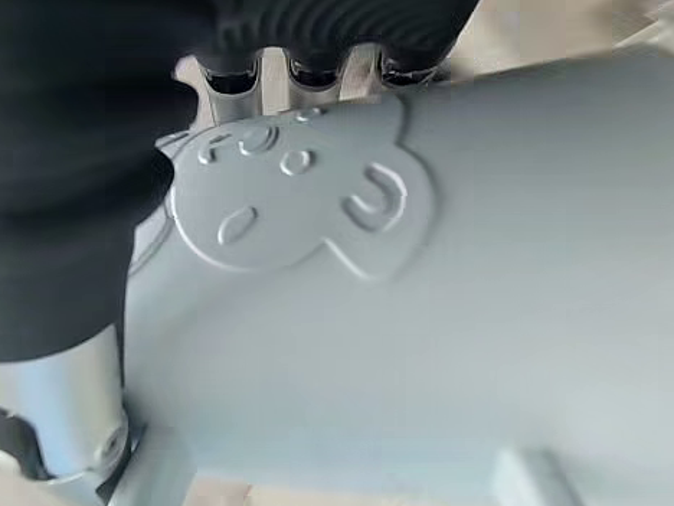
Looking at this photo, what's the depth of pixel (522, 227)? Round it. The depth is 0.09 m.
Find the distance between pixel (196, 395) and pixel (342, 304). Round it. They're about 0.03 m apart.
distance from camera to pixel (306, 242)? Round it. The depth is 0.09 m.
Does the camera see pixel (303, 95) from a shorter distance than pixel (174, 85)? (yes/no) No.
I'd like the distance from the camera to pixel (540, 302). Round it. Depth: 0.09 m.
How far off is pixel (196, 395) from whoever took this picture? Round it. Pixel (196, 395) sits about 0.09 m away.
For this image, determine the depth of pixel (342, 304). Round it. Estimated at 0.09 m.
